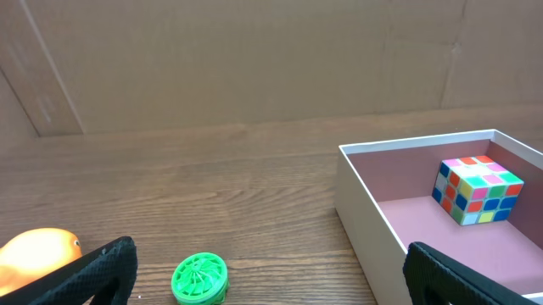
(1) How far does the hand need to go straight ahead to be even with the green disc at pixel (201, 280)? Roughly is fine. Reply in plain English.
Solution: Looking down the gripper's axis, the fingertips are behind the green disc at pixel (201, 280) by 0.10 meters.
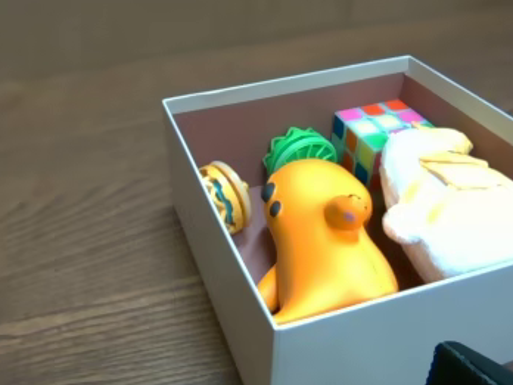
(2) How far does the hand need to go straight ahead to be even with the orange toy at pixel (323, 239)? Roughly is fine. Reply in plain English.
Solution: Looking down the gripper's axis, the fingertips are behind the orange toy at pixel (323, 239) by 0.14 meters.
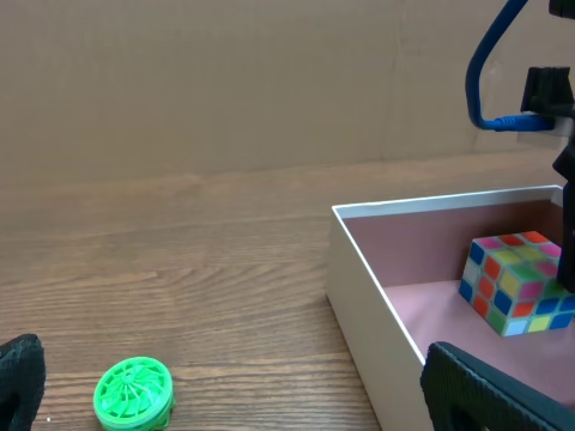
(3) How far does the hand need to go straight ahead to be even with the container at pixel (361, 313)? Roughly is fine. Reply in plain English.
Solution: Looking down the gripper's axis, the fingertips are behind the container at pixel (361, 313) by 0.13 meters.
